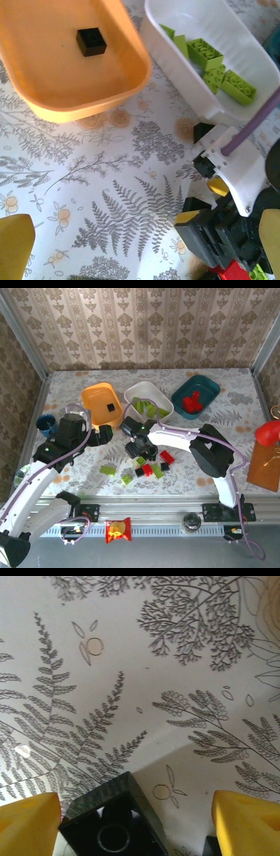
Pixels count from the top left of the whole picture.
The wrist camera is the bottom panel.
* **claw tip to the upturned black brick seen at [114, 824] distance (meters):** 0.012
